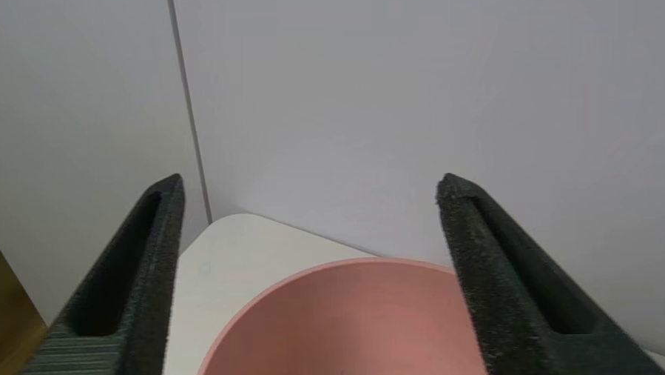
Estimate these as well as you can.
The real-world distance between pixel [230, 359] and pixel [215, 356] is approximately 10 millimeters.
Pixel [399, 134] has a depth from the camera of 266 millimeters.
The direct distance between pixel [254, 57] and pixel [47, 320] works out to 677 millimeters.
